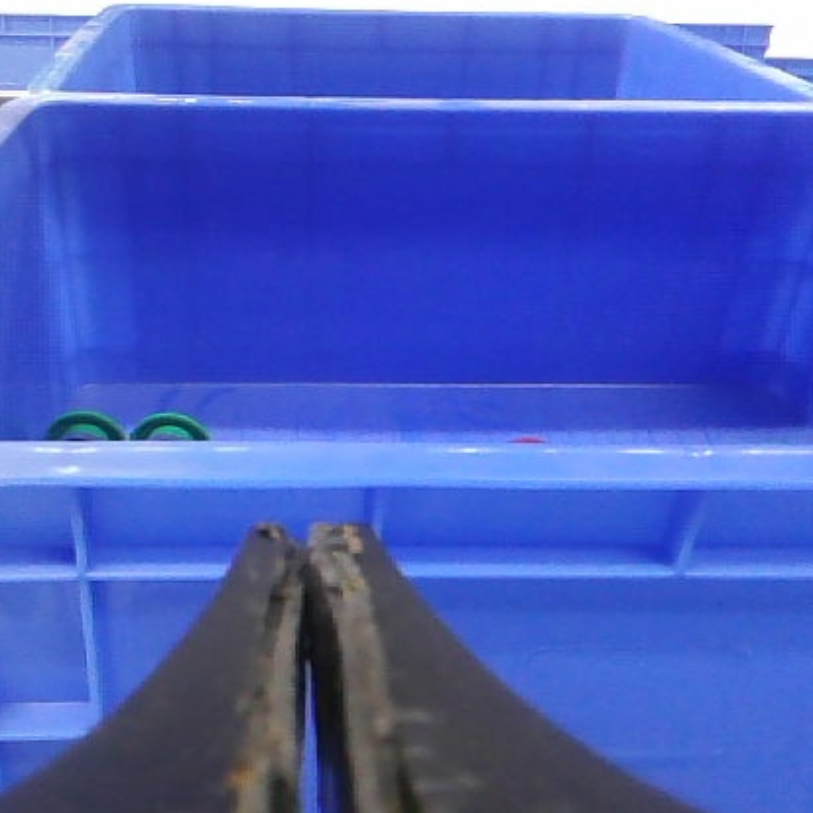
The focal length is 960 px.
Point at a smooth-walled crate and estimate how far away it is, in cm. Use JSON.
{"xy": [158, 50], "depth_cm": 76.4}
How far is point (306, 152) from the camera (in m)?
0.480
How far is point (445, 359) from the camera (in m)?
0.540
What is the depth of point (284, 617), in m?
0.097
